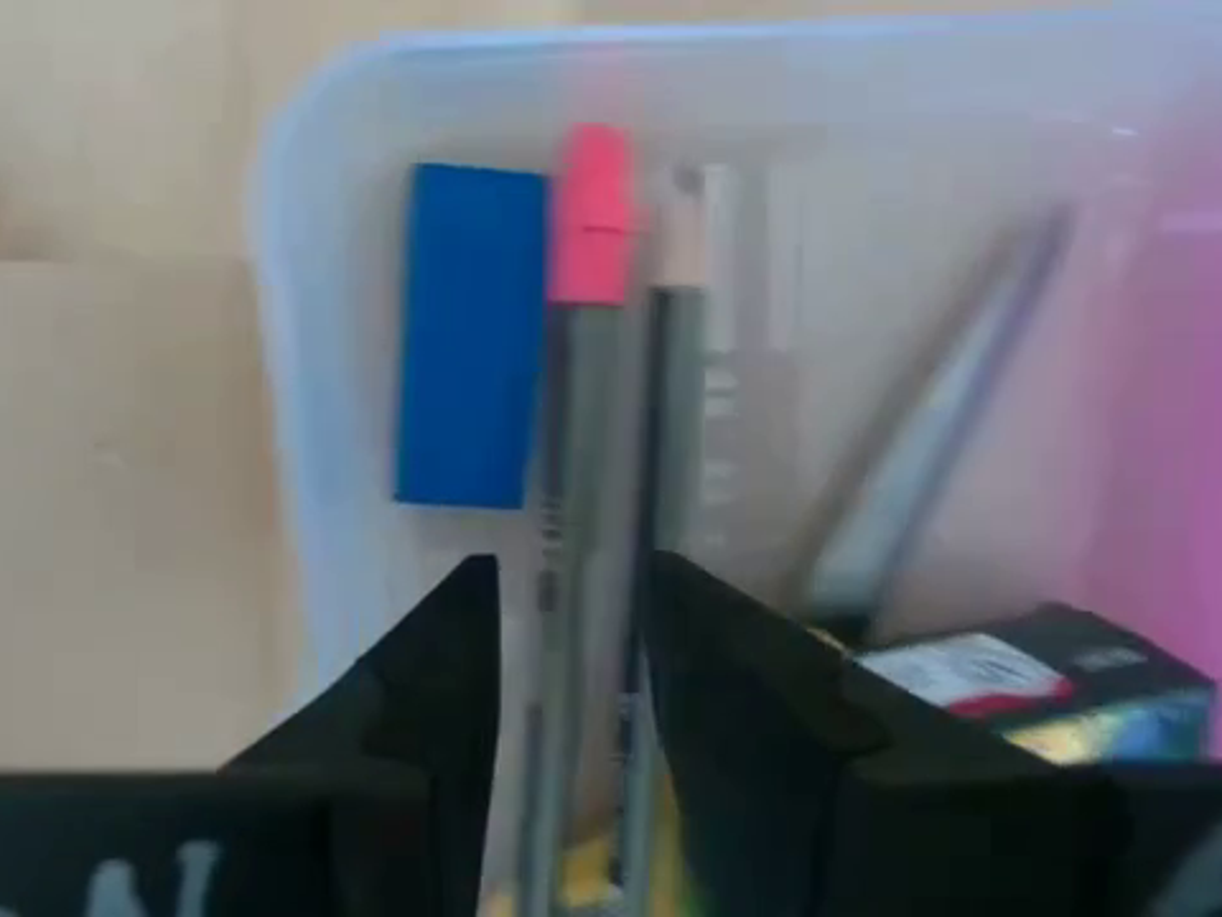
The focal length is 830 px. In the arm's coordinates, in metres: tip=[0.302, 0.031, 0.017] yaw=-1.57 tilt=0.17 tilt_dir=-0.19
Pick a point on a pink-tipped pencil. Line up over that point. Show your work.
Pink-tipped pencil: at (584, 383)
Spot straight below the gripper: (568, 569)
Gap right in the image ≈ 0.002 m
Gap up in the image ≈ 0.028 m
Image right, in the arm's axes = (cos(yaw), sin(yaw)) = (cos(-1.57), sin(-1.57)) = (0.001, -1.000)
Image up, in the arm's axes = (-sin(yaw), cos(yaw)) = (1.000, 0.001)
Move = gap right * image right + gap up * image up = 0.002 * (0.001, -1.000) + 0.028 * (1.000, 0.001) = (0.028, -0.002) m
New position = tip + move = (0.302, 0.031) + (0.028, -0.002) = (0.330, 0.029) m
Length of the move = sqrt(0.028^2 + (-0.002)^2) = 0.028 m
Already lined up (within 0.02 m)? 0.028 >= 0.02, so no
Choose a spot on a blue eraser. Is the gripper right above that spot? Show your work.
Blue eraser: at (469, 332)
Spot straight below the gripper: (568, 569)
Gap right in the image ≈ -0.014 m
Gap up in the image ≈ 0.035 m
Image right, in the arm's axes = (cos(yaw), sin(yaw)) = (cos(-1.57), sin(-1.57)) = (0.001, -1.000)
Image up, in the arm's axes = (-sin(yaw), cos(yaw)) = (1.000, 0.001)
Move = gap right * image right + gap up * image up = -0.014 * (0.001, -1.000) + 0.035 * (1.000, 0.001) = (0.035, 0.014) m
New position = tip + move = (0.302, 0.031) + (0.035, 0.014) = (0.337, 0.045) m
Length of the move = sqrt(0.035^2 + 0.014^2) = 0.038 m
Lined up (within 0.02 m)? 0.038 >= 0.02, so no
